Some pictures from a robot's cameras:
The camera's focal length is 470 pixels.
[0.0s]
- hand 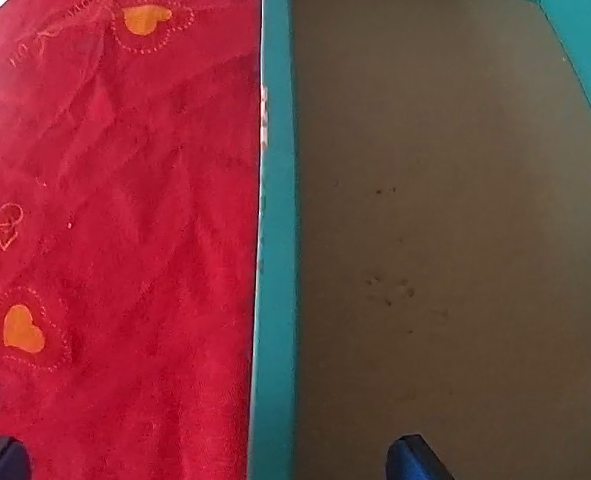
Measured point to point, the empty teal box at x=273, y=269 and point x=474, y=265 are 0.10 m apart.
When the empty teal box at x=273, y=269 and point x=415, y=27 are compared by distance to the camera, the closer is the empty teal box at x=273, y=269.
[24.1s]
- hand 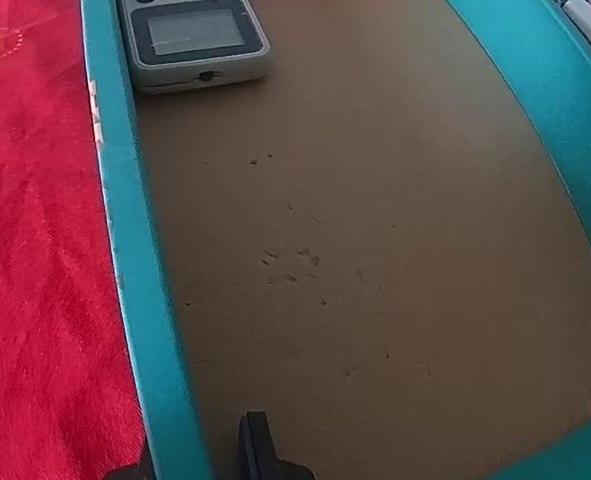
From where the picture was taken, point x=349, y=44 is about 0.20 m away.
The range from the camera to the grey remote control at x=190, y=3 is 0.18 m.
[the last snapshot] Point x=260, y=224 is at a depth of 0.16 m.
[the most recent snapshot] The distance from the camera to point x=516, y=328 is 0.16 m.
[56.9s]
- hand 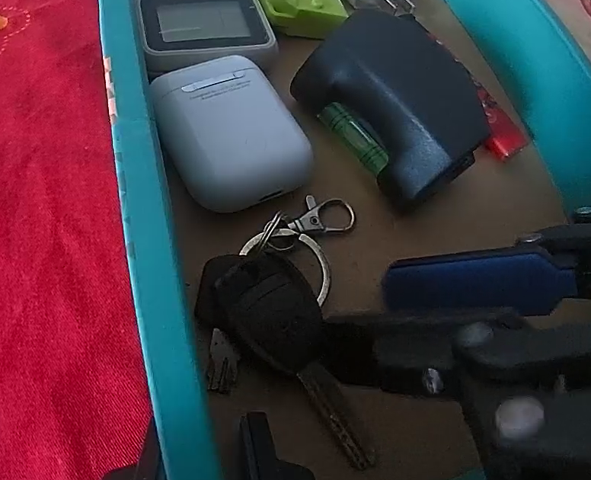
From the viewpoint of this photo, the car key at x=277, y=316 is 0.14 m away.
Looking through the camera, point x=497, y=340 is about 0.09 m away.
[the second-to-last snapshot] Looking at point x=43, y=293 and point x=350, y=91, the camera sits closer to point x=43, y=293.
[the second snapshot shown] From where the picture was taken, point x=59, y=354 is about 0.13 m away.
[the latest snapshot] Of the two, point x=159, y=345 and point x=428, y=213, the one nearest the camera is point x=159, y=345.
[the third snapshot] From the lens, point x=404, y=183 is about 0.16 m away.
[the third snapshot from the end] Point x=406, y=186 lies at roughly 0.19 m from the camera.
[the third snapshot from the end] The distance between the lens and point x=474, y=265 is 0.18 m.
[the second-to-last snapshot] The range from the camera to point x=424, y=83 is 0.20 m.
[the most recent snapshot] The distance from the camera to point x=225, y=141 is 0.15 m.
